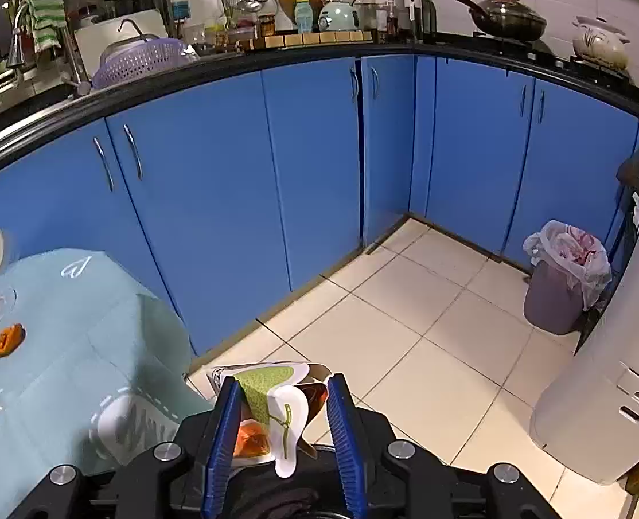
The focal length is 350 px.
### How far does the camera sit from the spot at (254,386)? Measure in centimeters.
About 11.5cm.

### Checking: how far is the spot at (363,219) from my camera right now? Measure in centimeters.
About 127.8cm.

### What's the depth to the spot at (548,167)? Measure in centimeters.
About 97.9cm.

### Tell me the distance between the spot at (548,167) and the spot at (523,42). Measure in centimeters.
About 55.6cm.

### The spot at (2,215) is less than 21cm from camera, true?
Nope.

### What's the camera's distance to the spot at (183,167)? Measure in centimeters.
About 68.9cm.

